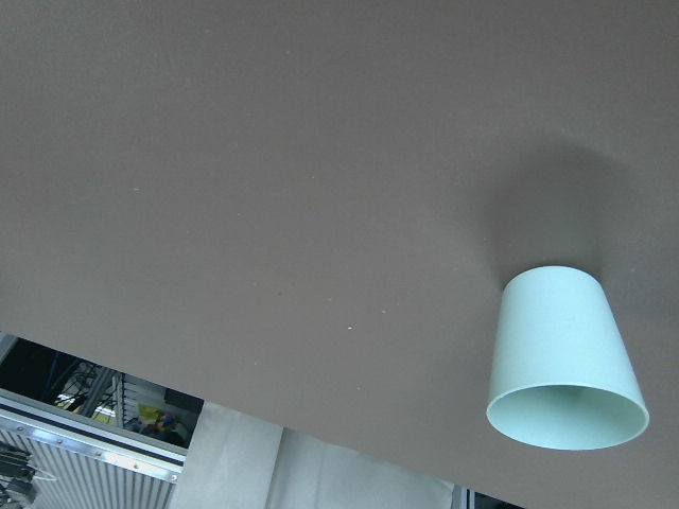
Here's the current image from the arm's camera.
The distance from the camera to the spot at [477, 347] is 366 millimeters.
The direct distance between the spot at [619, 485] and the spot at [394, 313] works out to 350 millimeters.
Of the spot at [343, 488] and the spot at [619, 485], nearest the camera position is the spot at [619, 485].
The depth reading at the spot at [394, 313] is 353 millimeters.
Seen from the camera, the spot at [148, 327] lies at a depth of 446 millimeters.
